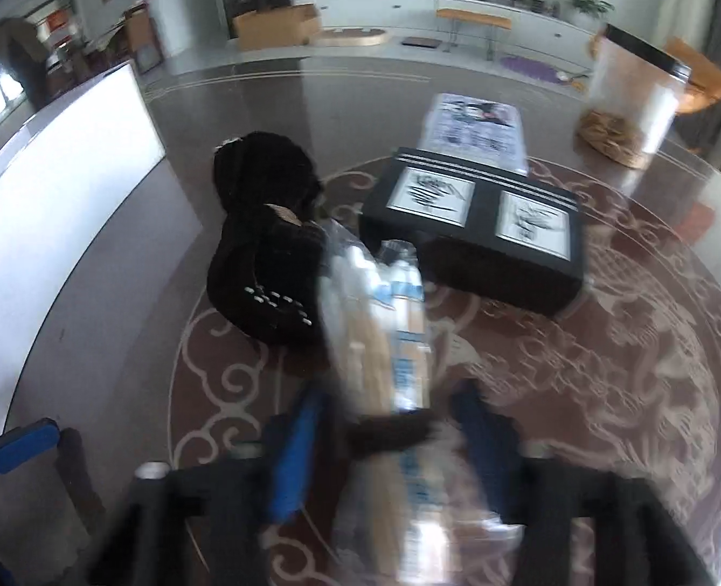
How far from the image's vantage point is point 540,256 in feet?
0.330

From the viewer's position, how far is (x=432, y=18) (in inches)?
67.85

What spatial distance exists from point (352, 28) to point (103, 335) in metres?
2.844

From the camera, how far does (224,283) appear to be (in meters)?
0.108

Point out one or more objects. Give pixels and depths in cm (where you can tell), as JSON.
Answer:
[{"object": "tabletop", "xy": [624, 363], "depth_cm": 10.7}, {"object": "clear plastic packet", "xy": [376, 340]}, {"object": "black box", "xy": [479, 222], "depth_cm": 10.9}]

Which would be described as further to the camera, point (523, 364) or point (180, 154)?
point (180, 154)

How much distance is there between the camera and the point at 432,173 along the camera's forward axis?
0.410 ft

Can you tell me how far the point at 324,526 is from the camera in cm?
8.7

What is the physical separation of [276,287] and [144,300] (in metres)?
0.090

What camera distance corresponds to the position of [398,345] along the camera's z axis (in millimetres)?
86

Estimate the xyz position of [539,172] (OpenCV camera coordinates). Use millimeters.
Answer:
(111, -77, 177)

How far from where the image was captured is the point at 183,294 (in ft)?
0.466

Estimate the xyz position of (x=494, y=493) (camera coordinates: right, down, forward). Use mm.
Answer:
(32, 49, 66)

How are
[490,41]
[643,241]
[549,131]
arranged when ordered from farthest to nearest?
[490,41] → [549,131] → [643,241]

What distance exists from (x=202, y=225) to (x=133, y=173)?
10.2cm

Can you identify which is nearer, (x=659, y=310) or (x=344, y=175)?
(x=659, y=310)

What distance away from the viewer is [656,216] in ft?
0.507

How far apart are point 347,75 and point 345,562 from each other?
359 millimetres
